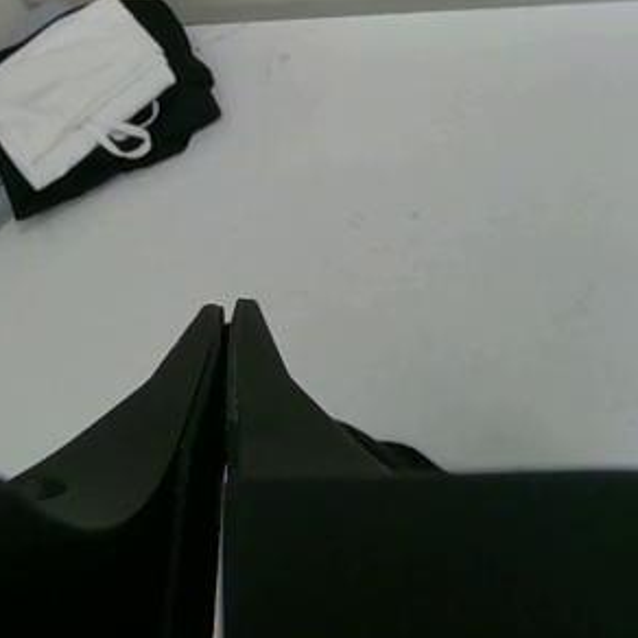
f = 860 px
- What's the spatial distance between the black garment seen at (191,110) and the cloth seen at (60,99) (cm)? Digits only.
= 11.9
